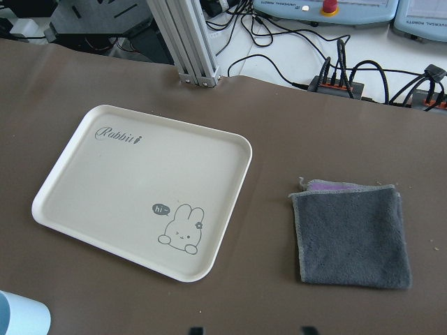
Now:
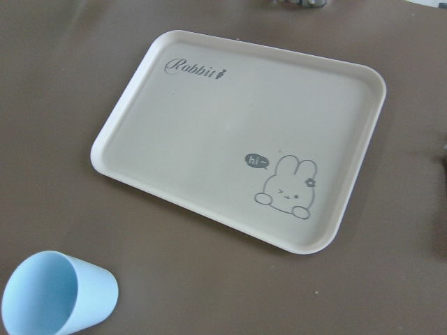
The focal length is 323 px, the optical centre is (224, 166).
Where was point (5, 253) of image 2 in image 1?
out of view
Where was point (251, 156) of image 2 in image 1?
[156, 206]
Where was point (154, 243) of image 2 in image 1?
[80, 279]
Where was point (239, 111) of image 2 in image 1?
[150, 170]
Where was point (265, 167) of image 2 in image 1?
[167, 214]
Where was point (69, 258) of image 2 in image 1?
[4, 293]
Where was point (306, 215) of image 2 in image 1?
[194, 251]
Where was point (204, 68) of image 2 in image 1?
[125, 135]
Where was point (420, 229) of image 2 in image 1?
[272, 258]
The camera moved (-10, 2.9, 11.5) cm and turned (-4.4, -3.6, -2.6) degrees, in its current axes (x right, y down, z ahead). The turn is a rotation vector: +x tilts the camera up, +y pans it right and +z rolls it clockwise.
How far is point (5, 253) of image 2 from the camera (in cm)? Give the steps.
Match in image 1: out of view, so can't triangulate
Depth by eye ≈ 39.5 cm
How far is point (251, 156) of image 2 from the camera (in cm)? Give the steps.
Match in image 1: (156, 206)
Lens distortion: small
With the camera's turn undone = (156, 206) rotated by (4.4, 3.6, 2.6) degrees = (176, 178)
Shift in x = 176 - 251 = -75 px
Pixels from centre = 176 - 224 = -48 px
Depth = (focal length * move right - pixels from centre * move ahead) / shift = (323 * (-10) - (-48) * 11.5) / (-75) = (-3230 - (-552)) / (-75) = -2678 / (-75) = 35.7 cm
